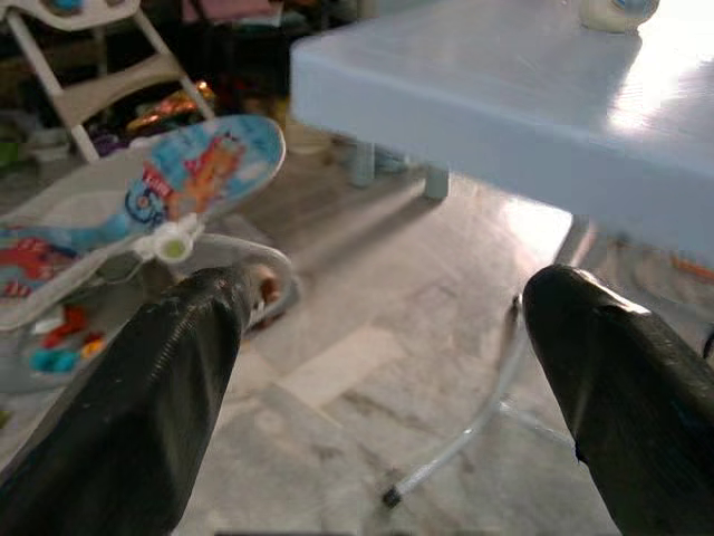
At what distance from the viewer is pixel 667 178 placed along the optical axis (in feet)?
0.615

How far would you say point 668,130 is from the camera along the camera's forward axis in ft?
0.679

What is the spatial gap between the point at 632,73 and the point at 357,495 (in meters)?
0.738

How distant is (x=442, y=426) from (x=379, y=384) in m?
0.147

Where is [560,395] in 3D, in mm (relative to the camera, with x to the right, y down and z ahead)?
(38, 25, 87)

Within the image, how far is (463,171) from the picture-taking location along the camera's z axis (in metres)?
0.239

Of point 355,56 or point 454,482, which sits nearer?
point 355,56

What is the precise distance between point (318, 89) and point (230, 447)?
29.11 inches

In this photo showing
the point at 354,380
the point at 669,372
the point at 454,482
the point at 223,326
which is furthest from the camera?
the point at 354,380

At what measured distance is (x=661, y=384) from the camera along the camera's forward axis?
0.197 feet

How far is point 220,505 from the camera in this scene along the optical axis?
2.472 ft

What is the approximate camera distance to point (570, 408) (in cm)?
8.3

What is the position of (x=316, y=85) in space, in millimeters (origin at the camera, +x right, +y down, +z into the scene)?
(-27, -109, 269)

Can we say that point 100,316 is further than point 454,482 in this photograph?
Yes

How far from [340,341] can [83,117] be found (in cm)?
86.4

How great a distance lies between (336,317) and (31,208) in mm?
707

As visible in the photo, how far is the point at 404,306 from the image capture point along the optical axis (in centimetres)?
109.5

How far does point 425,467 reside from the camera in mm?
799

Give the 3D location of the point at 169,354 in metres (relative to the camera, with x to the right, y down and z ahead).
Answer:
(-0.027, 0.012, 0.064)

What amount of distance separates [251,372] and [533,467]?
573 millimetres

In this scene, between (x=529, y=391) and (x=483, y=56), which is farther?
(x=529, y=391)

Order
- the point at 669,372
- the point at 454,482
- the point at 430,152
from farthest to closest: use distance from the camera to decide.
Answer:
the point at 454,482
the point at 430,152
the point at 669,372

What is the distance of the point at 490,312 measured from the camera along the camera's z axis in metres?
1.100
